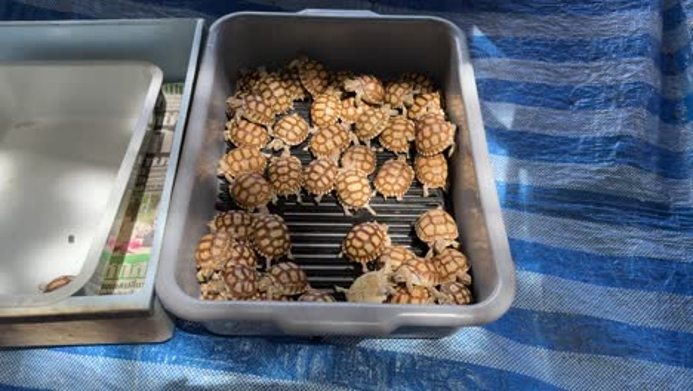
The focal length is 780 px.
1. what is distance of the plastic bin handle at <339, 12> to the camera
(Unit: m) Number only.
1.064
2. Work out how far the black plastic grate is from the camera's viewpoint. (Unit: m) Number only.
0.978
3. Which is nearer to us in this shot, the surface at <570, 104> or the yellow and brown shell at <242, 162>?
yellow and brown shell at <242, 162>
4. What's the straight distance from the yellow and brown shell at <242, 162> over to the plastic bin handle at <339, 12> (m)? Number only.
0.251
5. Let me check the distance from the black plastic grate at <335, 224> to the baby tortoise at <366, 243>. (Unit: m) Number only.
0.076
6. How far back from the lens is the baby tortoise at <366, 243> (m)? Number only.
0.915
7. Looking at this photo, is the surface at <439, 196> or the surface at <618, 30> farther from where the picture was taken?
surface at <618, 30>
